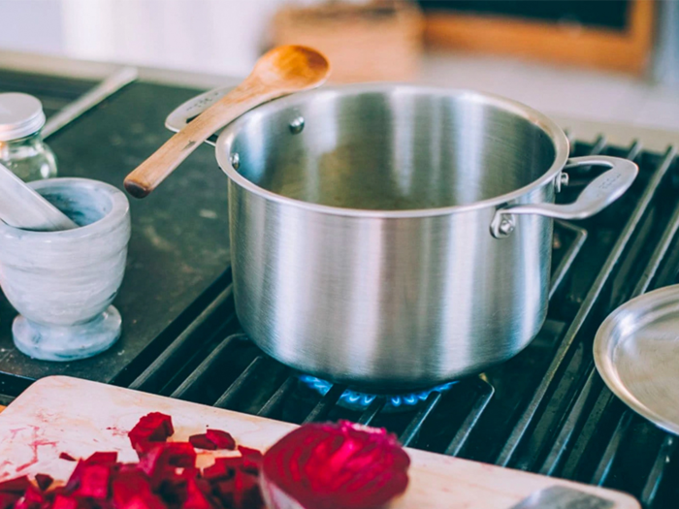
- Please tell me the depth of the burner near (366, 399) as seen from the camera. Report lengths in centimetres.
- About 96.3 cm from the camera.
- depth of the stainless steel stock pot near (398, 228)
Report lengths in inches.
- The depth is 33.5 in.
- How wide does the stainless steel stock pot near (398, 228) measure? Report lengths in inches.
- 10.6 in, roughly.
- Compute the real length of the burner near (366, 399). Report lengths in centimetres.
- I'd guess 10.5 cm.
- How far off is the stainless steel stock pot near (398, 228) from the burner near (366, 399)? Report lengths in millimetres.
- Just about 164 mm.
